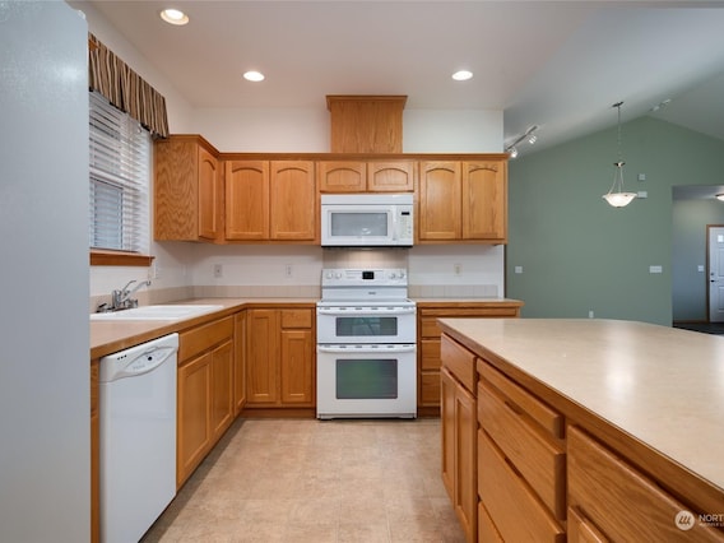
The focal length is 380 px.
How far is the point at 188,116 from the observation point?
3.43 meters

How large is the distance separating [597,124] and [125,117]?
592 centimetres

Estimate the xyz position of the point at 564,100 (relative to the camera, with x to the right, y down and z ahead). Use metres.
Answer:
(2.14, -1.81, 4.02)

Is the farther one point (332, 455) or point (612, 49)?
point (612, 49)

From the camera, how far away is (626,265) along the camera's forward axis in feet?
20.2

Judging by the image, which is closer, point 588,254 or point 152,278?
point 152,278

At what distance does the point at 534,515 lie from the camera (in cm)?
90

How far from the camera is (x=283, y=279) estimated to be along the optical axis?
3.62 metres

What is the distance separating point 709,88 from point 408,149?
442 centimetres

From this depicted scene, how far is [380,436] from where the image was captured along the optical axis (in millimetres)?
2717

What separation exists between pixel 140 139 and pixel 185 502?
7.65ft

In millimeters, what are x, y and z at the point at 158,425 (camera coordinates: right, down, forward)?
(-872, 659, 1630)

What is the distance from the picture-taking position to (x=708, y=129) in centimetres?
594

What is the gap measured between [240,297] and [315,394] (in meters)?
1.16

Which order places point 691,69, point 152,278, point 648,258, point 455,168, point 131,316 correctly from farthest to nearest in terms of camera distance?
point 648,258, point 691,69, point 455,168, point 152,278, point 131,316

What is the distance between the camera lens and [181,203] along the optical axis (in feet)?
9.42

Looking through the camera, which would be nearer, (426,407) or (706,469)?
(706,469)

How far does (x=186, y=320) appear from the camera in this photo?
193cm

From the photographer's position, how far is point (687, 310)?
811cm

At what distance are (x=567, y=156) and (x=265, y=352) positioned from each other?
223 inches

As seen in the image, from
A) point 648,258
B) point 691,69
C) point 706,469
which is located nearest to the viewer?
point 706,469

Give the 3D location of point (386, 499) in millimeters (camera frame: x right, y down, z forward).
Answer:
(128, 1175, 1963)

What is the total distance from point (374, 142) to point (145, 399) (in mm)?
2657
